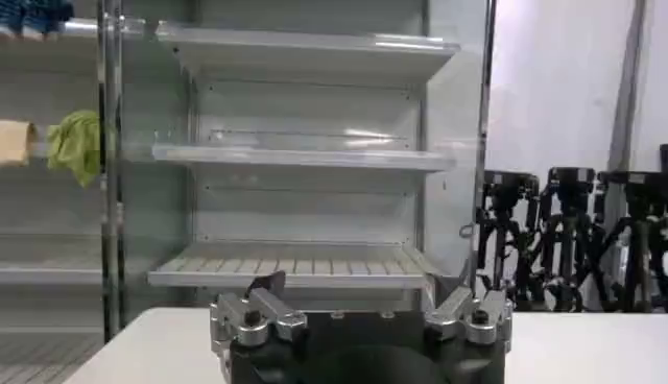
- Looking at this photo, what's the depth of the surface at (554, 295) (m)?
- Roughly 1.211 m
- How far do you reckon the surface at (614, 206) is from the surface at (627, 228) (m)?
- Roughly 0.097 m
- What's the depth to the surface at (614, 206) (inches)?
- Roughly 54.6 in
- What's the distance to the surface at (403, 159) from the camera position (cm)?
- Roughly 101.8 cm
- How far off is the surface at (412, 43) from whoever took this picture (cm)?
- Roughly 101.9 cm
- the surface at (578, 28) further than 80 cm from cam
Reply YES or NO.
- YES
